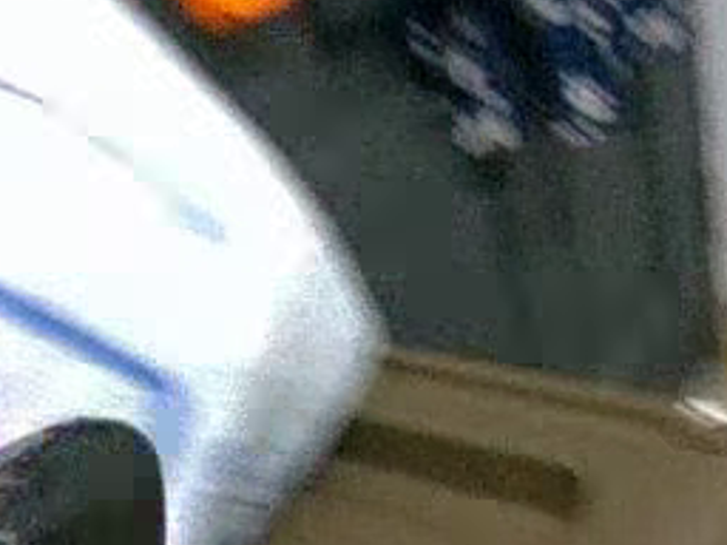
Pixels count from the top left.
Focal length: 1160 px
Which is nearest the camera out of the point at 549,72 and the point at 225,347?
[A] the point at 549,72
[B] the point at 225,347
[B]
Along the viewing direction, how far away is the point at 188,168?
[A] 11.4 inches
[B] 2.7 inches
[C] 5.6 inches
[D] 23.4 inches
[A]
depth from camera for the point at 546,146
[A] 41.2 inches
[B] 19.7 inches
[A]
